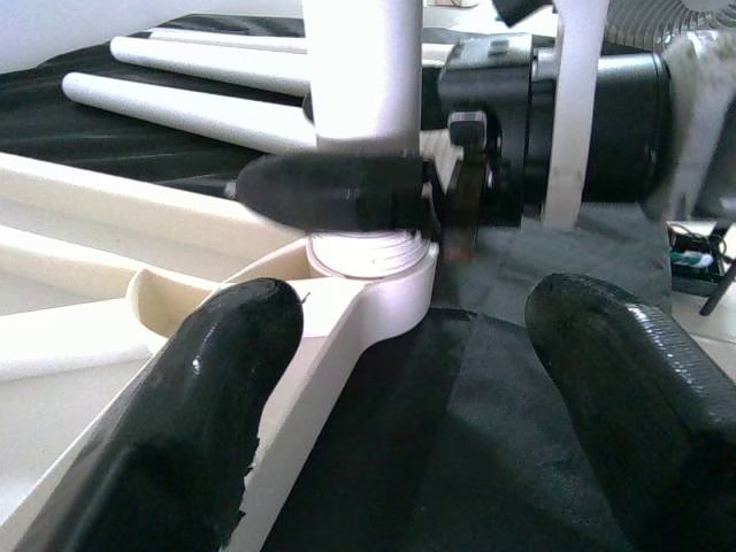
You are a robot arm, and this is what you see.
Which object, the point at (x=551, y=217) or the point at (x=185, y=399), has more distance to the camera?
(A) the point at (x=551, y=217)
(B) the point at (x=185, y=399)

(A)

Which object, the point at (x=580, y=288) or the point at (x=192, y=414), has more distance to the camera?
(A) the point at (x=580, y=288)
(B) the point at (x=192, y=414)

(A)

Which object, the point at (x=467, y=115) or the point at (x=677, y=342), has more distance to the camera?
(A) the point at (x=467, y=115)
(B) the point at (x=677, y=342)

(A)

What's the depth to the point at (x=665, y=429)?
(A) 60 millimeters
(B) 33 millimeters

(A)

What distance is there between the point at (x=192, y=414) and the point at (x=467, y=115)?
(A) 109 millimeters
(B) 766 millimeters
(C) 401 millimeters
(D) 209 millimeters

(A)

